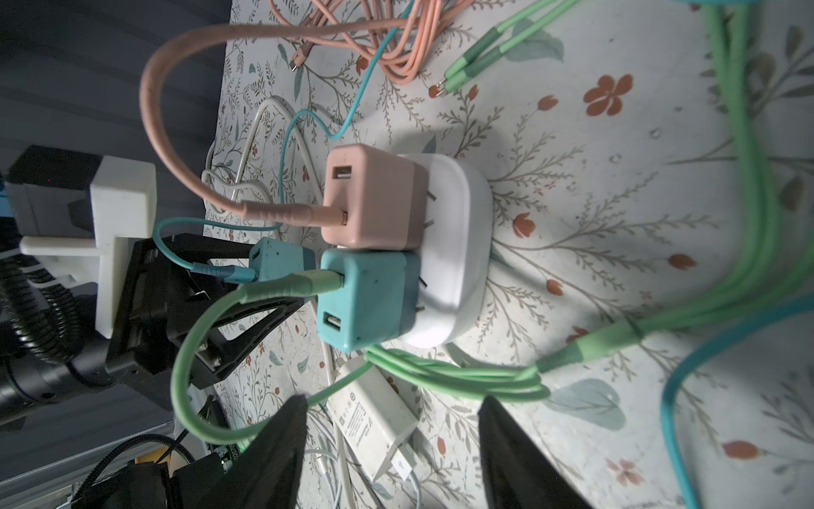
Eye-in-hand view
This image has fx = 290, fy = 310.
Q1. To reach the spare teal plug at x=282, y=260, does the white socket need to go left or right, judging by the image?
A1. left

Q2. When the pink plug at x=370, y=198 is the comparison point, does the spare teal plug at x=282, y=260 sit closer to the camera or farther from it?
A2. farther

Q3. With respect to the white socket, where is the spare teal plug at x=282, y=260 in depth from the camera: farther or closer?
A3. farther

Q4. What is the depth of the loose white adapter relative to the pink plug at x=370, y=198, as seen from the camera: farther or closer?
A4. farther

